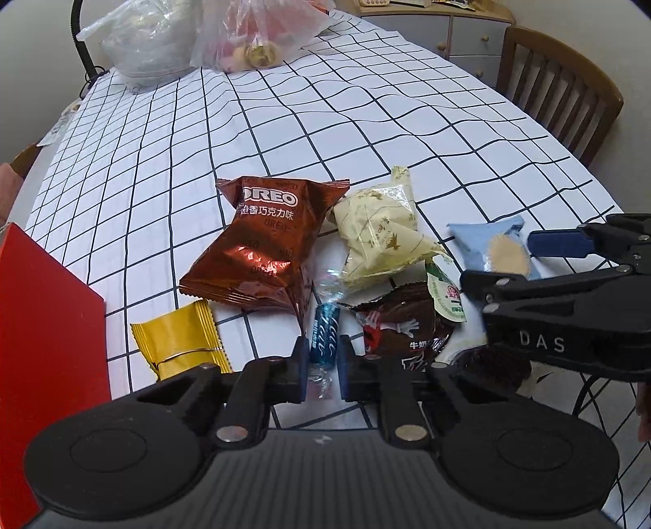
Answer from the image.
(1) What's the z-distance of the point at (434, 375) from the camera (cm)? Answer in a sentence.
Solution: Its depth is about 8.5 centimetres.
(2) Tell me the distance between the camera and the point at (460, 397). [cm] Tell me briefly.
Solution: About 7.1 centimetres from the camera.
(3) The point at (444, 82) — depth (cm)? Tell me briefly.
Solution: Estimated at 32.4 centimetres.
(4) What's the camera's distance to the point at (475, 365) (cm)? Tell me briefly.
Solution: Around 15.0 centimetres.
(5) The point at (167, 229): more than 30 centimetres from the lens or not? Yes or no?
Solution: no
